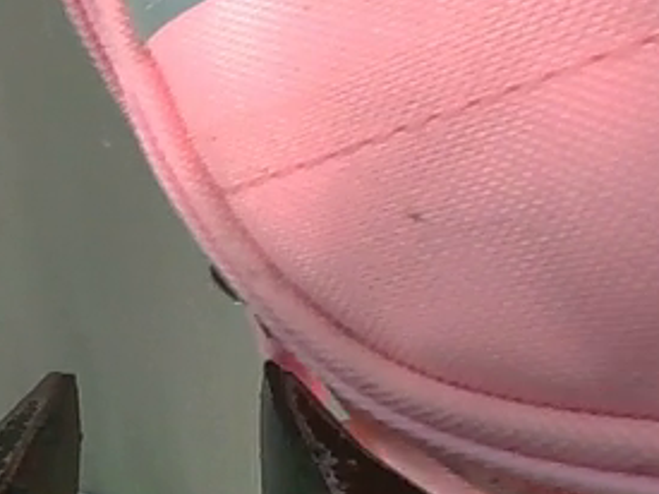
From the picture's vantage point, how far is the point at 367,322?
12.0cm

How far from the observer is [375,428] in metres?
0.127

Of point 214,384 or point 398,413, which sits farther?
point 214,384

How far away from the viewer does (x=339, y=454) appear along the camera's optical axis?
0.357 feet

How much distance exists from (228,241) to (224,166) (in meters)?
0.010

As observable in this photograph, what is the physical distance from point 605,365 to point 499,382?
13 mm

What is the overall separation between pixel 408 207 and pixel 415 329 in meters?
0.016

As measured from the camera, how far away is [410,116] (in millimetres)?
105

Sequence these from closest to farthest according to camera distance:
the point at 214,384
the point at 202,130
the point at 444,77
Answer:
the point at 444,77 → the point at 202,130 → the point at 214,384

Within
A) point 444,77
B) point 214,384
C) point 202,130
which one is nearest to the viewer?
point 444,77

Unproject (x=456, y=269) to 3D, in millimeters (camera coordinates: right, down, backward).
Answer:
(14, 2, -110)

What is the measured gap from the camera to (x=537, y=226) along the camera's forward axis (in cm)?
10.3

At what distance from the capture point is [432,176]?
106 millimetres

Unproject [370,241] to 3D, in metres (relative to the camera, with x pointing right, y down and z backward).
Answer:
(0.005, -0.001, -0.114)

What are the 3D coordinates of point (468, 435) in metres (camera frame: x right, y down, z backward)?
(0.017, 0.023, -0.118)

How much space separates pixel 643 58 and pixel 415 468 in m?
0.060

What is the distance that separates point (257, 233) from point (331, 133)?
0.76 inches

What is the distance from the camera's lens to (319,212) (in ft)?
0.382

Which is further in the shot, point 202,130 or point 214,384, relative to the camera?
point 214,384

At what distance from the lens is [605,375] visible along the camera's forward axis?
0.107 meters

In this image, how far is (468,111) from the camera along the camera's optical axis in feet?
0.333

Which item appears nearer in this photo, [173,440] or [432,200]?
[432,200]
